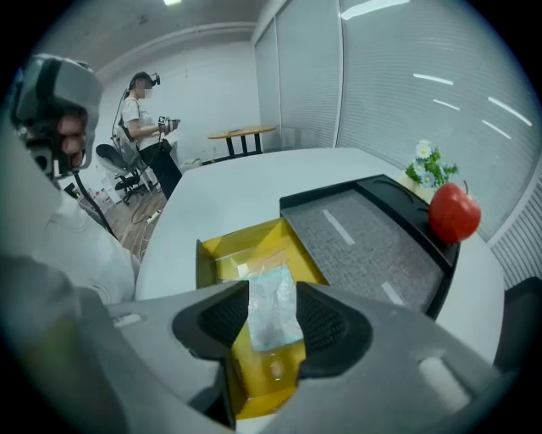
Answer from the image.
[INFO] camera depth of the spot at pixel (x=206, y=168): 0.49 m.
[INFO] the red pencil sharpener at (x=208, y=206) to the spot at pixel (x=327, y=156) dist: Not in the image.
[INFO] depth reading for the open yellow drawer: 0.19 m.
